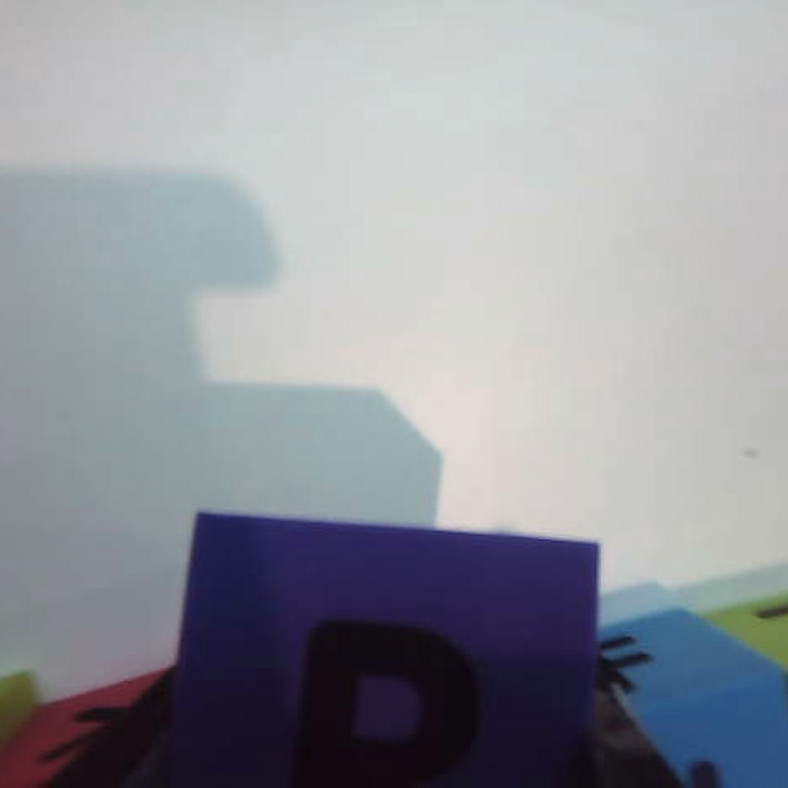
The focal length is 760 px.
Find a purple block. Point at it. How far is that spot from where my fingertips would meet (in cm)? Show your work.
Where the fingertips would meet: at (384, 693), depth ~ 9.5 cm
Purple block: at (508, 600), depth ~ 8.9 cm
Forward = object depth - fingertip depth = 8.9 - 9.5 = -0.6 cm
Right of the fingertips ~ 1.5 cm
Down from the fingertips ~ -1.3 cm
Straight-line distance = sqrt(forward**2 + right**2 + down**2) = sqrt((-0.6)**2 + 1.5**2 + (-1.3)**2) = 2.1 cm
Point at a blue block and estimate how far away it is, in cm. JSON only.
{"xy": [713, 703], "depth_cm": 16.1}
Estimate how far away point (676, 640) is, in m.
0.190
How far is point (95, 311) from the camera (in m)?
0.188
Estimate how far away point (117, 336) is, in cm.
18.9
